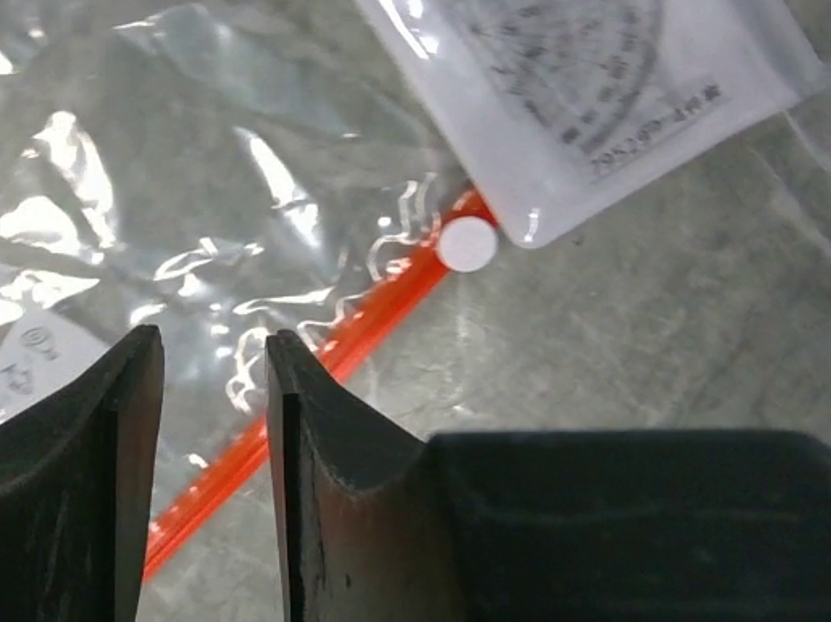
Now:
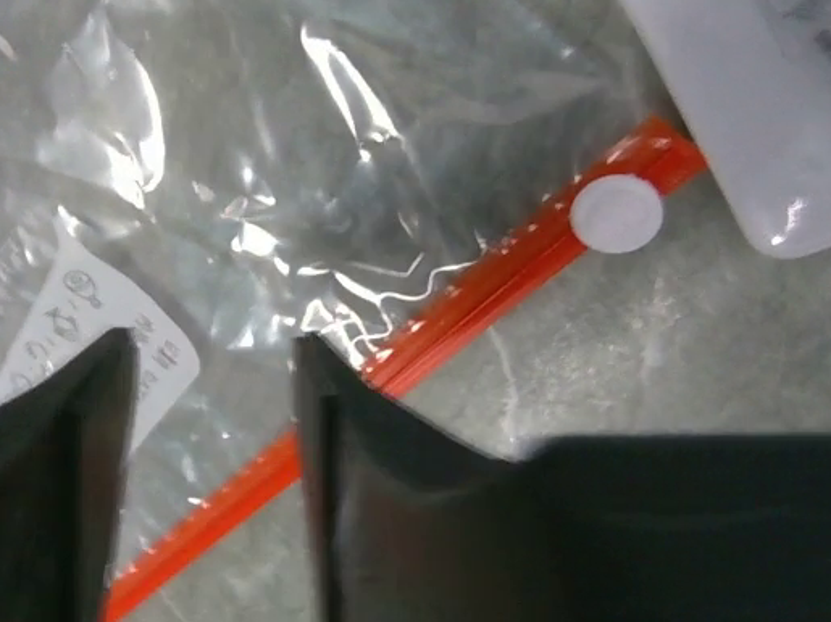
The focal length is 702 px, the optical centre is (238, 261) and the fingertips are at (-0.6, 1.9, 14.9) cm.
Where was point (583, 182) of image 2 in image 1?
[442, 225]
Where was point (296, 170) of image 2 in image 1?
[229, 229]
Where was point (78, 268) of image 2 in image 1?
[37, 325]
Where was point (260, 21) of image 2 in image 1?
[199, 116]
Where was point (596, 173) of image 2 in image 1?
[450, 217]
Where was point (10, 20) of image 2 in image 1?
out of view
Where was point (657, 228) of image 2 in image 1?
[493, 251]
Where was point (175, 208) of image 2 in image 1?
[127, 267]
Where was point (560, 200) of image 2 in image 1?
[428, 238]
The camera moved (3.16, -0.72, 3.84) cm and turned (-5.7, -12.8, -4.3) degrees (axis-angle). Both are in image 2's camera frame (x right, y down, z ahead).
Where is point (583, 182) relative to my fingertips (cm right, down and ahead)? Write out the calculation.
In image 1: (442, 225)
Lens distortion: small
With the camera's turn undone = (442, 225) rotated by (5.7, 12.8, 4.3) degrees = (635, 171)
Parallax in x = 635 - 583 = 52 px
Pixels from centre = 635 - 238 = 397 px
Depth = (focal length * move right - pixels from centre * move ahead) / parallax = (702 * 3.16 - 397 * 3.84) / 52 = (2218.32 - 1524.48) / 52 = 693.84 / 52 = 13.3 cm
Right of the camera = (x - centre x) * depth / focal length = (583 - 238) * 13.3 / 702 = 6.5 cm
Down from the camera = (y - centre y) * depth / focal length = (182 - 261) * 13.3 / 702 = -1.5 cm
Offset = (right, down, depth) - fingertips = (6.5, -1.5, 13.3) - (-0.6, 1.9, 14.9) = (7.1, -3.4, -1.6) cm
If I closed now, would that point be between the fingertips? no
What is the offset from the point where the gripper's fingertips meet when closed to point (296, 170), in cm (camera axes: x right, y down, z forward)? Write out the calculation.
In image 1: (229, 229)
Lens distortion: small
With the camera's turn undone = (229, 229) rotated by (5.7, 12.8, 4.3) degrees = (394, 162)
Parallax in x = 394 - 296 = 98 px
Pixels from centre = 394 - 238 = 156 px
Depth = (focal length * move right - pixels from centre * move ahead) / parallax = (702 * 3.16 - 156 * 3.84) / 98 = (2218.32 - 599.04) / 98 = 1619.28 / 98 = 16.5 cm
Right of the camera = (x - centre x) * depth / focal length = (296 - 238) * 16.5 / 702 = 1.4 cm
Down from the camera = (y - centre y) * depth / focal length = (170 - 261) * 16.5 / 702 = -2.1 cm
Offset = (right, down, depth) - fingertips = (1.4, -2.1, 16.5) - (-0.6, 1.9, 14.9) = (2.0, -4.0, 1.6) cm
If I closed now, would that point be between the fingertips? no
